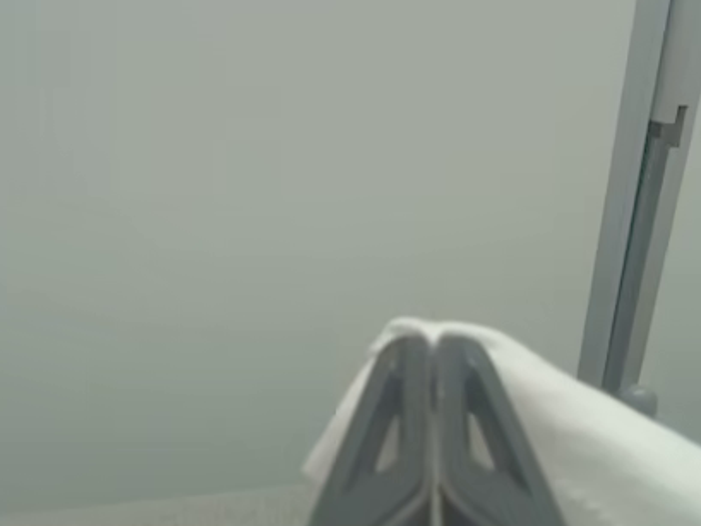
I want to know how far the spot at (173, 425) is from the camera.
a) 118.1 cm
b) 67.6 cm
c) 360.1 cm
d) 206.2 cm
b
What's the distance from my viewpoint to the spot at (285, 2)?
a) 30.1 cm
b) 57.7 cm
b
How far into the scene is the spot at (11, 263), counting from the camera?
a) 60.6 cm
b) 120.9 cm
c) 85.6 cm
a
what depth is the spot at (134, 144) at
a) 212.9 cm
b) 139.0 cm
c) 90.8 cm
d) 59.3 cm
d
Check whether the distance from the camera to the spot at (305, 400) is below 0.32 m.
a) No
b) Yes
a
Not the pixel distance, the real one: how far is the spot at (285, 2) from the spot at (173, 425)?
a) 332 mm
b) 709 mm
a
